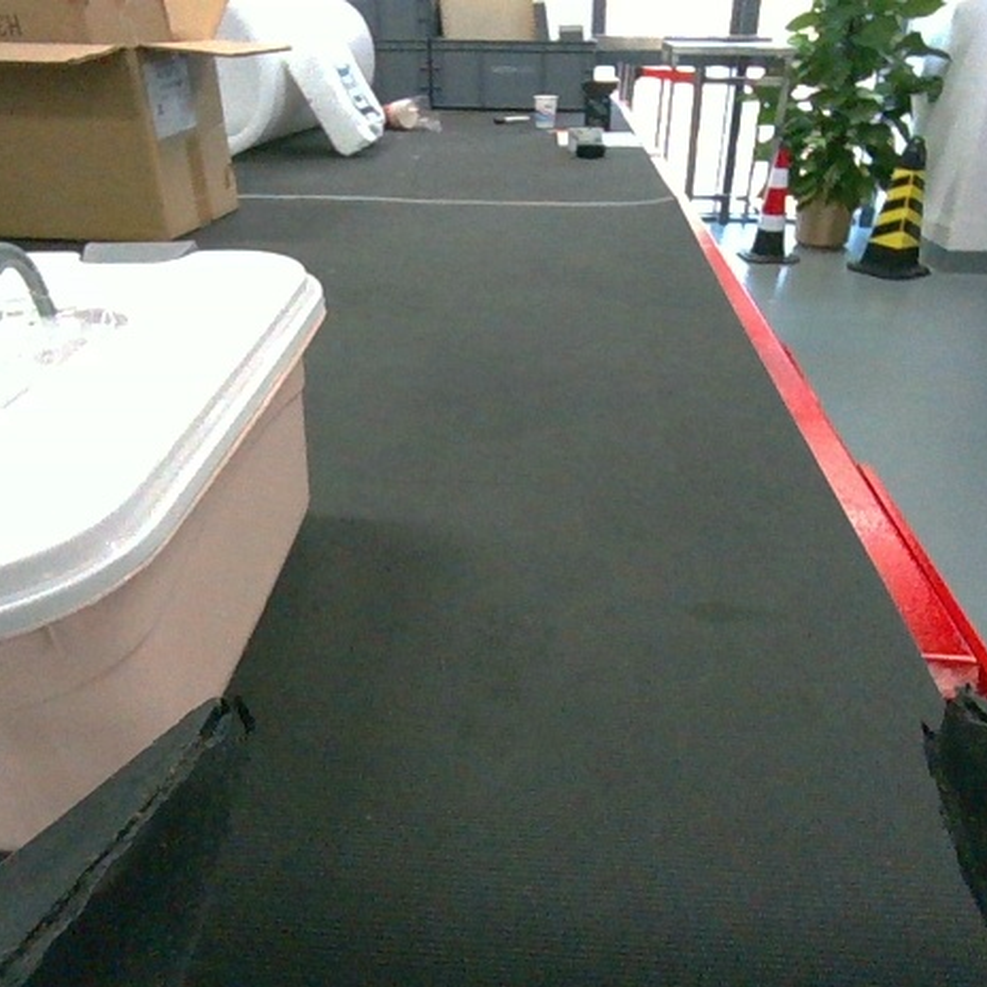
<question>can u tell if the box seen at 26,683 is left or right of gripper</question>
<answer>Left</answer>
<question>Project the fingertip-to-box seen at 26,683 vector onto the approach axis: how long is it?</question>
<answer>Roughly 0.129 m</answer>
